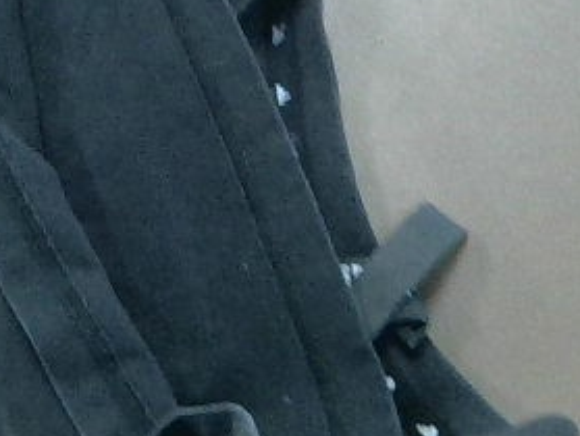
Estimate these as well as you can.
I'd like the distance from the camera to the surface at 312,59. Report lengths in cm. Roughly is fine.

Close to 32 centimetres.

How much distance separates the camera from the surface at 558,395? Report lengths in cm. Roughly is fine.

30 centimetres or so.

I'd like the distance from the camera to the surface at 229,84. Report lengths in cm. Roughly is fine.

About 32 centimetres from the camera.

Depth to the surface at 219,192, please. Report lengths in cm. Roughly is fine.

Roughly 31 centimetres.

